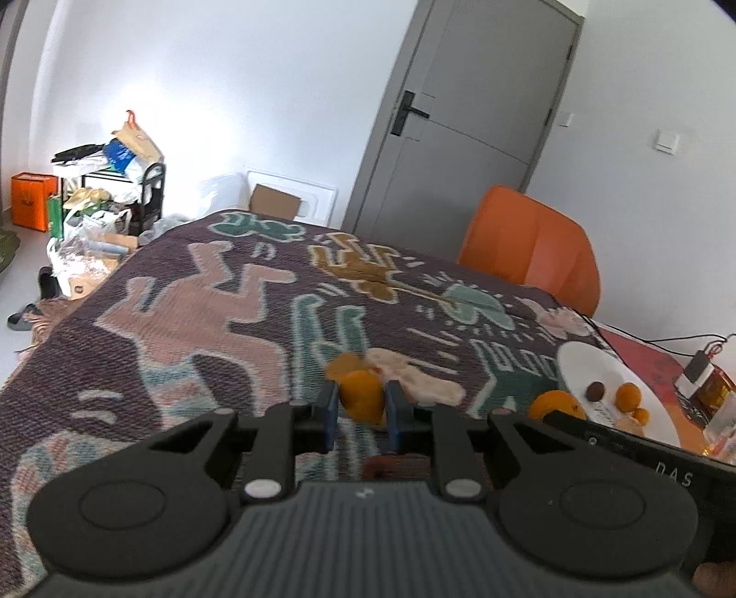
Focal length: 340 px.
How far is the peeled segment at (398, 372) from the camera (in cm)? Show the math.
True size ≈ 8.5 cm
Edge pixels: (365, 355), (459, 404)
Size in pixels = √((459 - 365)² + (404 - 355)²) = 106 px
Distance = focal length × true size / size in pixels = 340 × 8.5 / 106 = 27.3 cm
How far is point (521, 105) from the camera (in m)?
1.43
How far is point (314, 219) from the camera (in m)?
1.68
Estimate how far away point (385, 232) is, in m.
1.77
